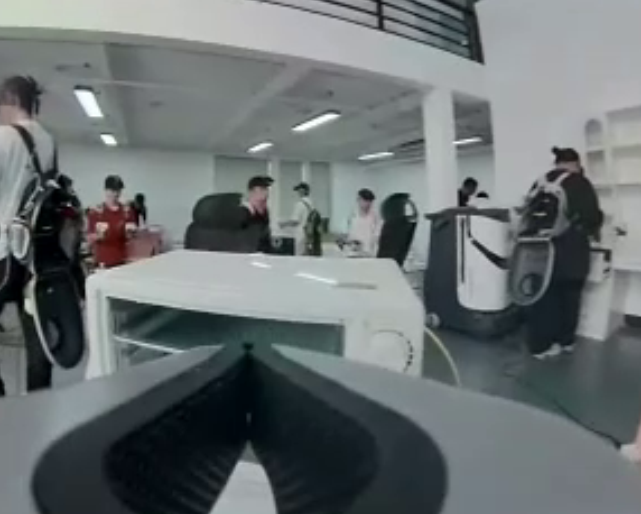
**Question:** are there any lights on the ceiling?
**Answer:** yes, there are several long lights on the ceiling.

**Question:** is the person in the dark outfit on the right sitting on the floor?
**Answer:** no, they're standing up.

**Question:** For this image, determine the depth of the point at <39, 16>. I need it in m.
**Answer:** The point at <39, 16> sits about 1.51 m away.

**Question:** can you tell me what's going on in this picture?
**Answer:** a dark gripper points at a white toaster oven in a bright room where several people, some wearing backpack-like gear, are standing around.

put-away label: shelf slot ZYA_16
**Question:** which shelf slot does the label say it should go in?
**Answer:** slot ZYA_16

